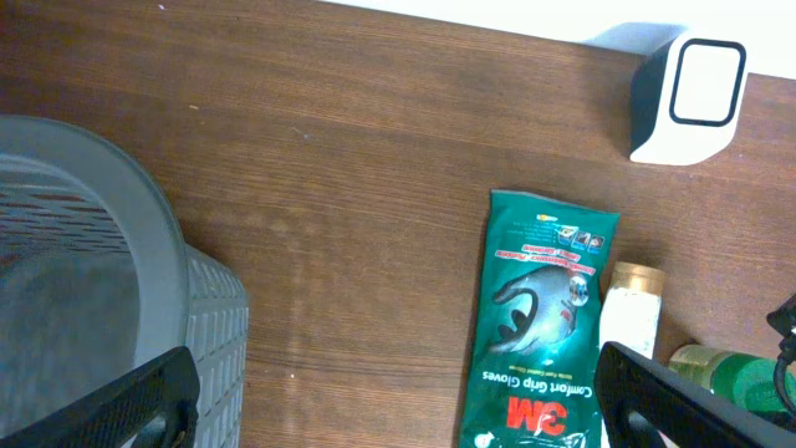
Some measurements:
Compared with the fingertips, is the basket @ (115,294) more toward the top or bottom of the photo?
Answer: The basket @ (115,294) is nearer the top of the photo than the fingertips.
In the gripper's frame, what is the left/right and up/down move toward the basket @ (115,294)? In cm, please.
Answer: The in-plane displacement from the gripper axis to the basket @ (115,294) amounts to 28.2 cm to the left and 16.4 cm down.
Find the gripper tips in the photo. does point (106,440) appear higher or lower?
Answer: In the photo, point (106,440) appears lower than the gripper tips.
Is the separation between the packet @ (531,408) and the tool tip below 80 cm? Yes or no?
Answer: yes
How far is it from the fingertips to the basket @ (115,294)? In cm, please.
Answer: Close to 41.3 cm.
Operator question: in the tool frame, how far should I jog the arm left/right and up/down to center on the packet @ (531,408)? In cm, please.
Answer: You'd move 13.3 cm to the right and 27.1 cm down.
